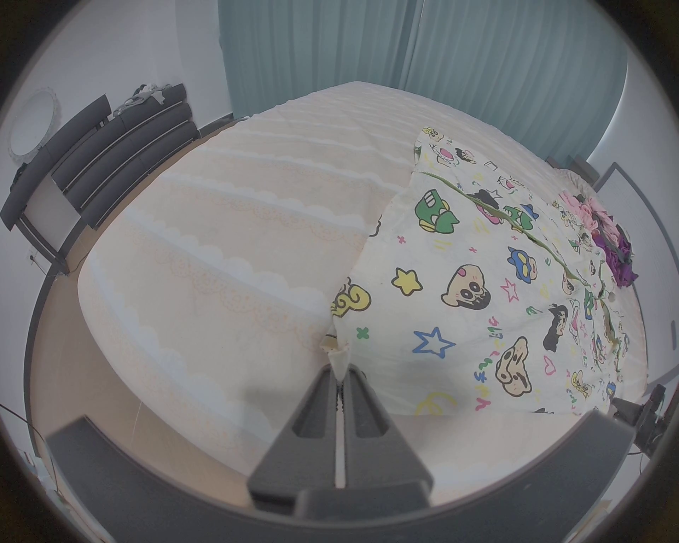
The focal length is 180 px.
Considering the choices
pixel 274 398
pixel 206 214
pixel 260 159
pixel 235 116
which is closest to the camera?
pixel 274 398

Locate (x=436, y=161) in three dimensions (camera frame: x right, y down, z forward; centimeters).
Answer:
(14.1, -15.9, 22.2)

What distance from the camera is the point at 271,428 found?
7.5 cm

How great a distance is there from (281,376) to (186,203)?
0.198 m

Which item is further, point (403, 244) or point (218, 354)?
point (403, 244)

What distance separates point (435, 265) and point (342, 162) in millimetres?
167

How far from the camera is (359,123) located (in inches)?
11.71

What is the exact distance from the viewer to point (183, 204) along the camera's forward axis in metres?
0.155

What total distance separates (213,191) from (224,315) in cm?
14.7

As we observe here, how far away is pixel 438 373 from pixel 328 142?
0.301 m

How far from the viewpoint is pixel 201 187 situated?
0.564ft

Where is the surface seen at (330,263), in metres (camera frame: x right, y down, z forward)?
(-0.006, -0.006, 0.131)

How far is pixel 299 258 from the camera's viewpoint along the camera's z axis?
0.430 ft

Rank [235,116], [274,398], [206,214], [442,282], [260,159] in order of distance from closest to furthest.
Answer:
[274,398] < [442,282] < [206,214] < [260,159] < [235,116]

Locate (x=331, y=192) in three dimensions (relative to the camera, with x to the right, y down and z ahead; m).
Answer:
(-0.007, -0.078, 0.174)

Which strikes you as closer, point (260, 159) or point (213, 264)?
point (213, 264)

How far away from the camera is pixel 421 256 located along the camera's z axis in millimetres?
132

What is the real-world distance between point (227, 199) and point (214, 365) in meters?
0.154

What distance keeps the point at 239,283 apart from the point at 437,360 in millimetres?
134

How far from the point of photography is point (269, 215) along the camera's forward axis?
152mm

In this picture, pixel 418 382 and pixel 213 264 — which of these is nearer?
pixel 418 382

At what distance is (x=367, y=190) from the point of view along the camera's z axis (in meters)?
0.180

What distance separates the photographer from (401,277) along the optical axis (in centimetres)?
11.7
